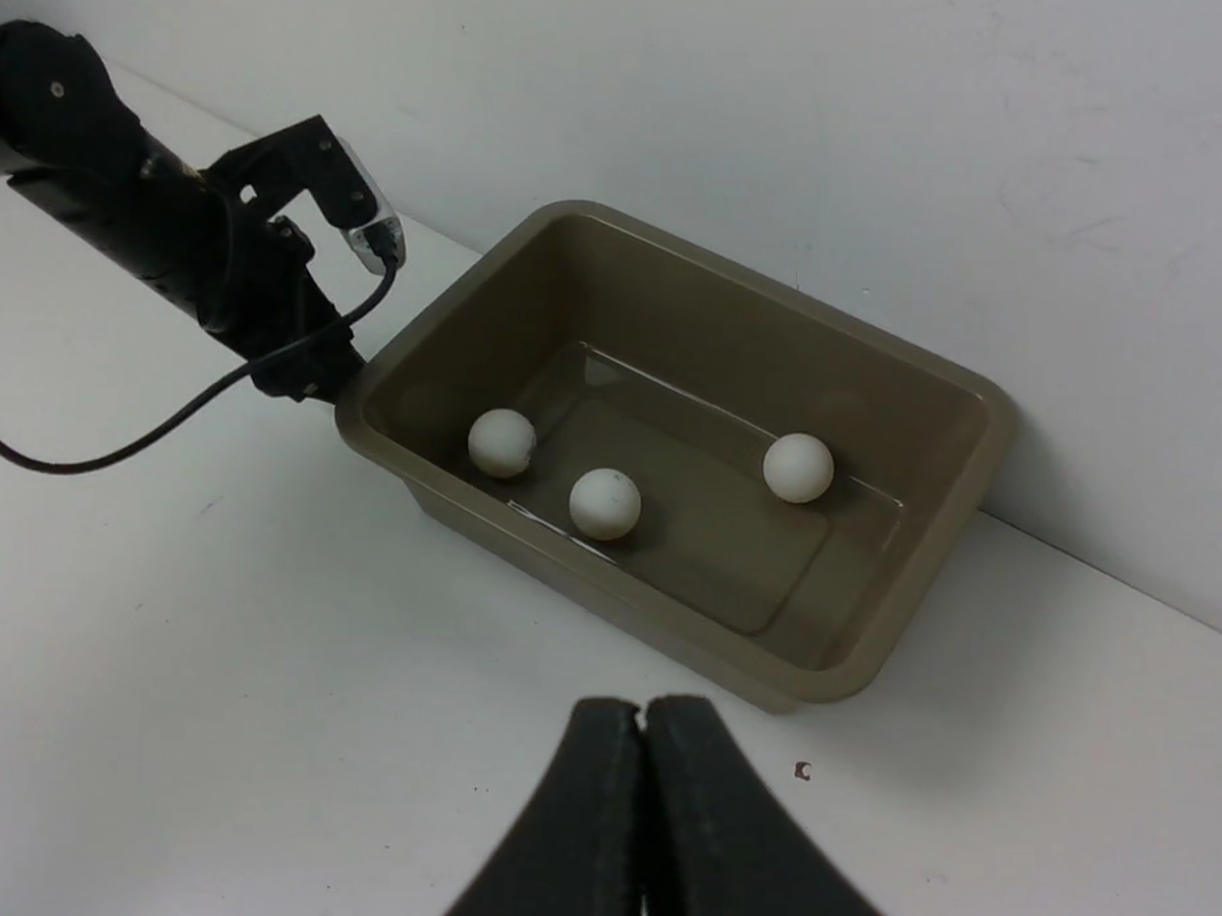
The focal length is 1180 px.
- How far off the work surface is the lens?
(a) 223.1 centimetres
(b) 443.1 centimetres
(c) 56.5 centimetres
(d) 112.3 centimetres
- c
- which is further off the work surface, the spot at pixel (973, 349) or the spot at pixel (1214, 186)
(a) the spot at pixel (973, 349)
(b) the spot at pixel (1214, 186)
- b
